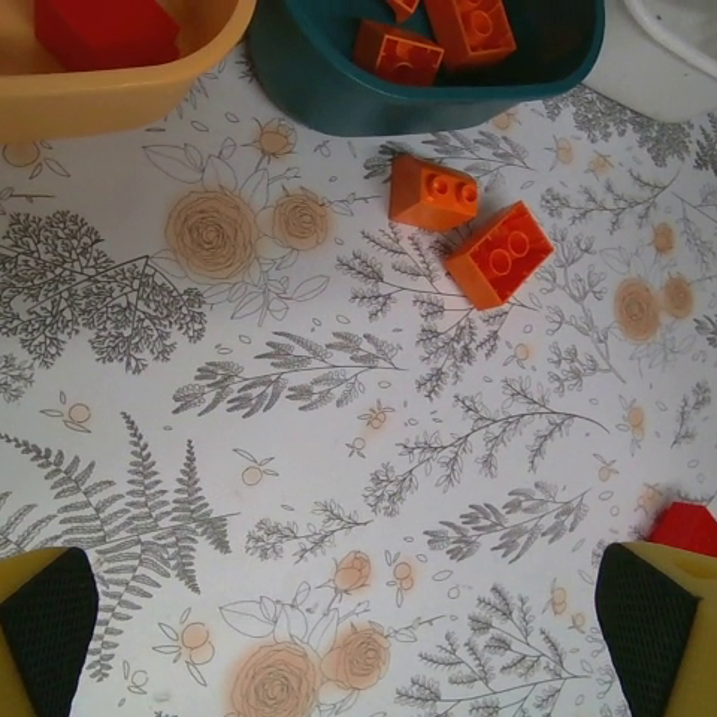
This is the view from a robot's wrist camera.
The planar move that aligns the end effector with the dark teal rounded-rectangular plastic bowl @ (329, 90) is zero inches to the left and three inches up.
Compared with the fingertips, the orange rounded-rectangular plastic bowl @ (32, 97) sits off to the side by four inches to the left.
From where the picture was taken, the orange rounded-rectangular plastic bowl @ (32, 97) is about seven inches away.
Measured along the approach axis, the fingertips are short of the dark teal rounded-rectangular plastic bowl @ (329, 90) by seven inches.
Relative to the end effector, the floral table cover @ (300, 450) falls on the left.
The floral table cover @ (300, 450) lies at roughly ten inches from the camera.
